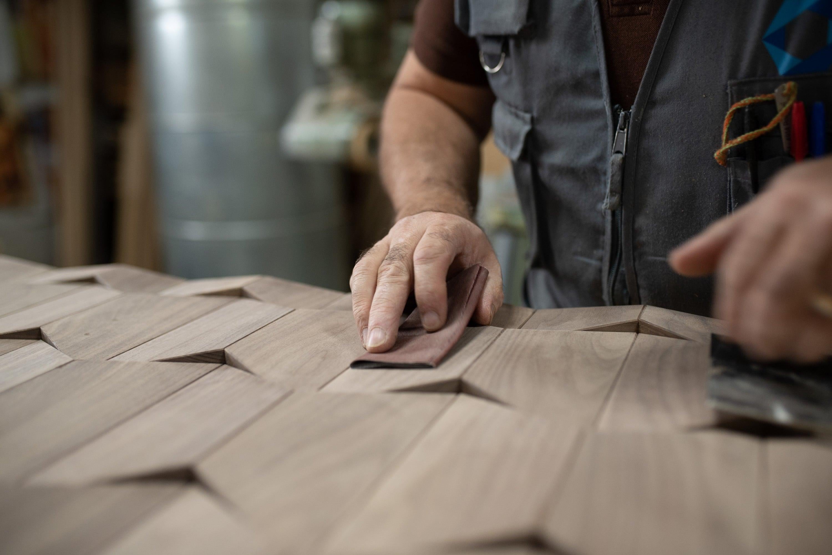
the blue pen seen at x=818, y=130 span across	1.3 cm.
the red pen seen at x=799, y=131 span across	1.3 cm.
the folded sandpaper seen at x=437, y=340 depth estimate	69.5 cm.
